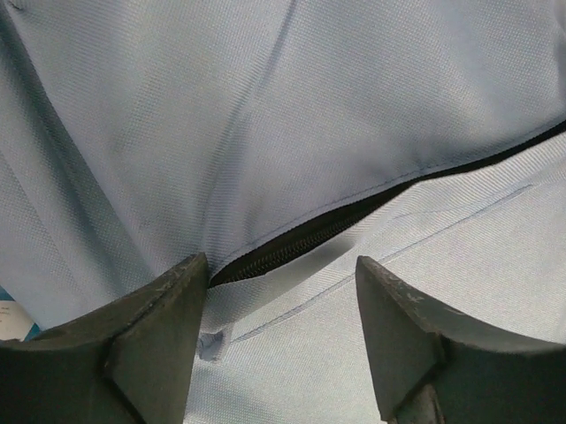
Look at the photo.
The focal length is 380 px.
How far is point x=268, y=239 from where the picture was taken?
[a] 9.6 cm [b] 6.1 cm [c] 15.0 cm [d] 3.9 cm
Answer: c
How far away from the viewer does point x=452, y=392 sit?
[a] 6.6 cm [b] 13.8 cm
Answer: a
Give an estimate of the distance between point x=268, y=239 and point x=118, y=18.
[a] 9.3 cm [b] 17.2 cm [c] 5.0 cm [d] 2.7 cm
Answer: a
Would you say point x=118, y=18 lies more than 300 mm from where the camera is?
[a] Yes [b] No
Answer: b
